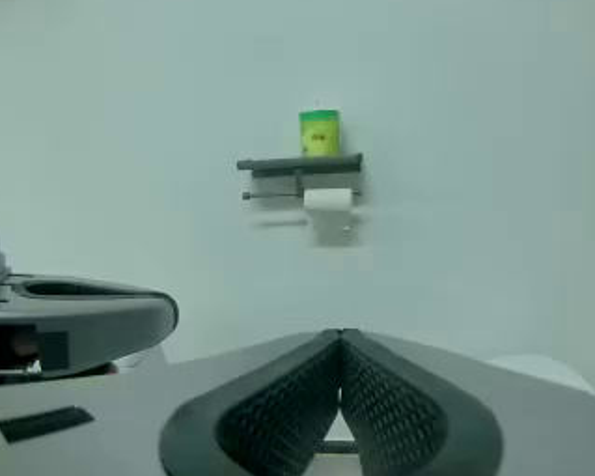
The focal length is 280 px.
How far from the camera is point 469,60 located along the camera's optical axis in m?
0.523

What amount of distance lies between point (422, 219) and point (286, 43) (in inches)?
22.81

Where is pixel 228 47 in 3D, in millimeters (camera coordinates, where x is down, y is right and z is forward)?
(-501, -204, 650)

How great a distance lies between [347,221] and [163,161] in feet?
1.856

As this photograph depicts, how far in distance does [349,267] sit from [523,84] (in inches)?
26.68

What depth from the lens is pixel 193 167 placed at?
0.775 meters

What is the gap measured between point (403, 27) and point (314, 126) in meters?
0.353

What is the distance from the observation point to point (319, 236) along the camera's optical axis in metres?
0.750

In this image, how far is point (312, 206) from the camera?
2.084 feet

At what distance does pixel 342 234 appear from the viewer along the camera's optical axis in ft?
2.411

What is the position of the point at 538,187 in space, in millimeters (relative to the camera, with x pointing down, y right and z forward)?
(-110, 633, 575)

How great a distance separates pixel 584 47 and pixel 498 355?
97.0 cm

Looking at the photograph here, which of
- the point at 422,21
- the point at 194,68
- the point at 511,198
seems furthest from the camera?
the point at 194,68

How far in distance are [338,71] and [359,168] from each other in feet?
0.828

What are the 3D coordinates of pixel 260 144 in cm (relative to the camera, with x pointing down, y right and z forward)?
(-24.0, -10.2, 71.1)

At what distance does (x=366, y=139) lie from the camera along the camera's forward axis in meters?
0.646

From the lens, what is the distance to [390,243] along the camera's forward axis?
28.05 inches

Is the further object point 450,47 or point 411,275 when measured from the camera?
point 411,275

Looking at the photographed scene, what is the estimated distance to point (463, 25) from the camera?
496 mm

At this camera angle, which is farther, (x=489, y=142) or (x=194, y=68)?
(x=194, y=68)

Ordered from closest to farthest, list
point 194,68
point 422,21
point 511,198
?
point 422,21 → point 511,198 → point 194,68

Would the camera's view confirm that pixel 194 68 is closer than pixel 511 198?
No

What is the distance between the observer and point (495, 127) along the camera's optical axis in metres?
0.559
